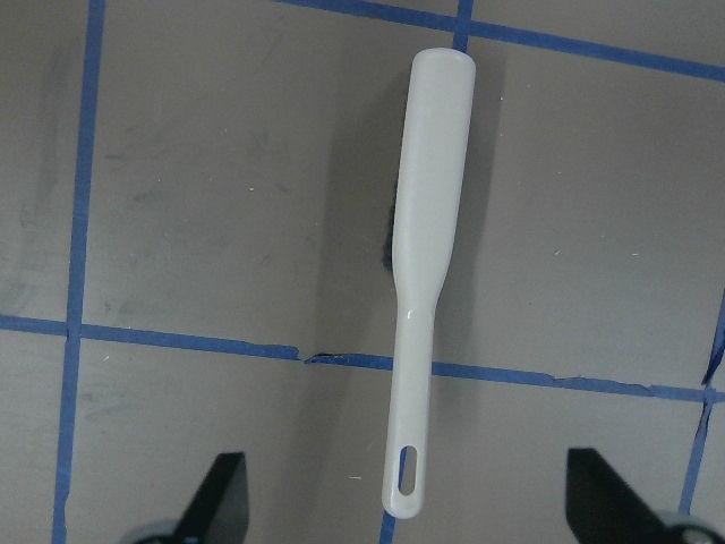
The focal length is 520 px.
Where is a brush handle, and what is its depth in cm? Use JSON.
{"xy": [444, 73], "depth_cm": 30.6}
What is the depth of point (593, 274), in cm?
38.5
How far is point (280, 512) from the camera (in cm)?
38.9
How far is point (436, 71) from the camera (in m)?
0.305
